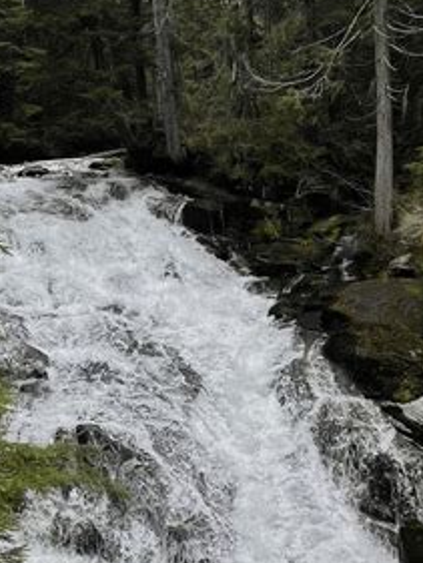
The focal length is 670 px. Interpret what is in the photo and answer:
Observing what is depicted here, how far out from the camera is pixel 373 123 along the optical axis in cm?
1996

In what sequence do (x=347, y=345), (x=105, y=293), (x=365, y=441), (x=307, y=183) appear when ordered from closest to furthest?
1. (x=365, y=441)
2. (x=347, y=345)
3. (x=105, y=293)
4. (x=307, y=183)

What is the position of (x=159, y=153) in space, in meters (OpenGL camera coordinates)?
(-1.66, 3.92, -21.59)

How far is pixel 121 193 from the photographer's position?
18.8 meters

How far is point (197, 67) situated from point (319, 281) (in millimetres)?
13572

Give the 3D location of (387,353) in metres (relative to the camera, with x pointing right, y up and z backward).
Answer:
(2.91, -1.23, -11.19)

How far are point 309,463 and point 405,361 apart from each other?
2.52 metres

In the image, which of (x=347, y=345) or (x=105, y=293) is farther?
(x=105, y=293)

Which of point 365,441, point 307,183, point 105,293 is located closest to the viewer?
point 365,441

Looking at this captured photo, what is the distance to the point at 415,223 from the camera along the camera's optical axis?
1589cm

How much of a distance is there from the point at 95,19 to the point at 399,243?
15050mm

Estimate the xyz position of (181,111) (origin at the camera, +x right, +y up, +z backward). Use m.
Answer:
(-1.07, 5.76, -24.03)

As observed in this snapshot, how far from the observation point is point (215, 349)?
12.4 m

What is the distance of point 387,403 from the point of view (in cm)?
1016

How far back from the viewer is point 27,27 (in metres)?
24.3

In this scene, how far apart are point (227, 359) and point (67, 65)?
1630 centimetres

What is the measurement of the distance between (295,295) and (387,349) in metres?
3.39

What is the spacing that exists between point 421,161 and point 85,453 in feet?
40.0

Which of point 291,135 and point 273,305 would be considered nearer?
point 273,305

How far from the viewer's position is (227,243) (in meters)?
17.3

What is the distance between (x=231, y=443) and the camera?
1014cm

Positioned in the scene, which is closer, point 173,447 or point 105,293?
point 173,447

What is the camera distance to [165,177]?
20708mm
